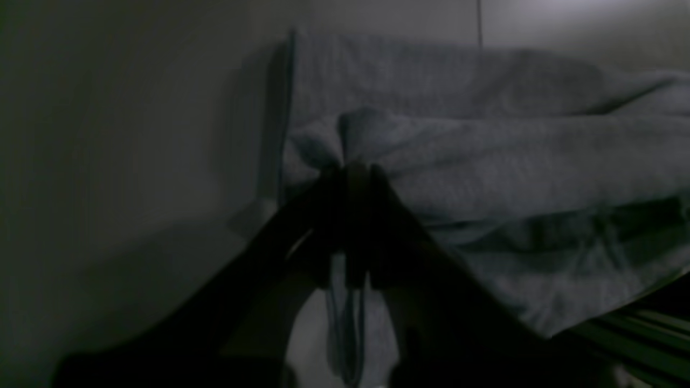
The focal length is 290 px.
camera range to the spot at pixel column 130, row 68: 12.9 cm
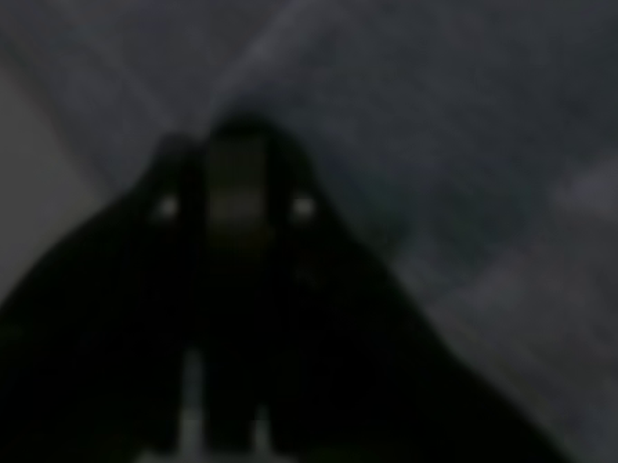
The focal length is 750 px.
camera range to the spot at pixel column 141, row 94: 18.5 cm
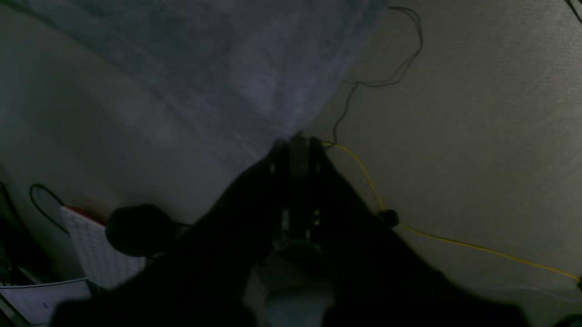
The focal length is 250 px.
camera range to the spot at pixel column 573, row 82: 60.8 cm
